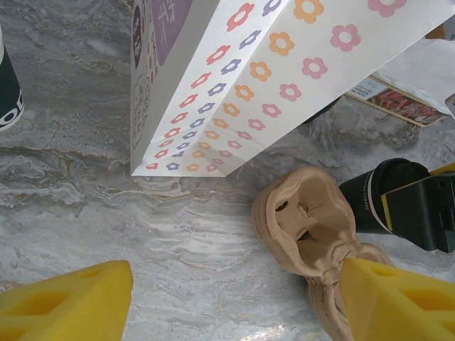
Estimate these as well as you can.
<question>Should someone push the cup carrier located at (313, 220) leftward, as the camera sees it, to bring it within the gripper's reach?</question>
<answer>yes</answer>
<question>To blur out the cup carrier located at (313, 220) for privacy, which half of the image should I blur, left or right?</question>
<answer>right</answer>
